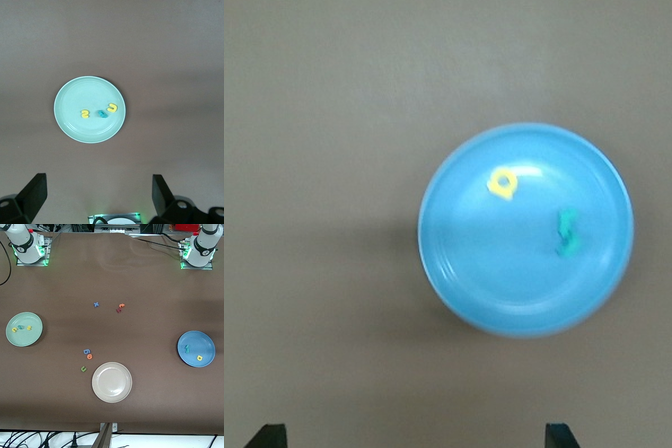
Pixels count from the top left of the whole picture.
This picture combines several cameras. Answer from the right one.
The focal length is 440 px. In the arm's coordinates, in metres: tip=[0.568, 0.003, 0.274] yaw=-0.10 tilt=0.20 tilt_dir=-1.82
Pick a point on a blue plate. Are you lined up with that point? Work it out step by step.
Blue plate: at (508, 287)
Where the gripper would land: (442, 254)
Error right in the picture ≈ 0.065 m
Error up in the picture ≈ -0.036 m
Picture right, in the arm's axes = (cos(yaw), sin(yaw)) = (cos(-0.10), sin(-0.10)) = (0.995, -0.100)
Picture up, in the arm's axes = (-sin(yaw), cos(yaw)) = (0.100, 0.995)
Move = error right × picture right + error up × picture up = 0.065 × (0.995, -0.100) + (-0.036) × (0.100, 0.995) = (0.061, -0.042) m
Goal = tip + move = (0.568, 0.003) + (0.061, -0.042) = (0.629, -0.039) m
Length of the move = √(0.061² + (-0.042)²) = 0.074 m
Lined up (within 0.02 m)? 0.074 ≥ 0.02, so no
